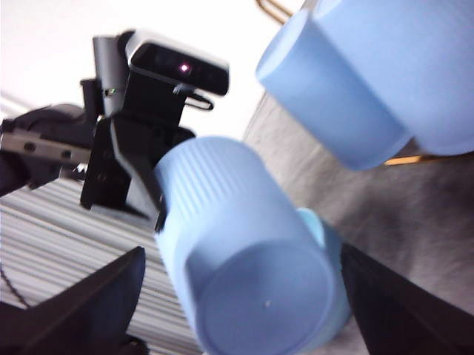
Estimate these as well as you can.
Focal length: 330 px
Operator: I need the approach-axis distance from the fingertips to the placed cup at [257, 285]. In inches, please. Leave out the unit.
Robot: 0.4
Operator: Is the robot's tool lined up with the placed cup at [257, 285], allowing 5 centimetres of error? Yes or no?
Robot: Yes.
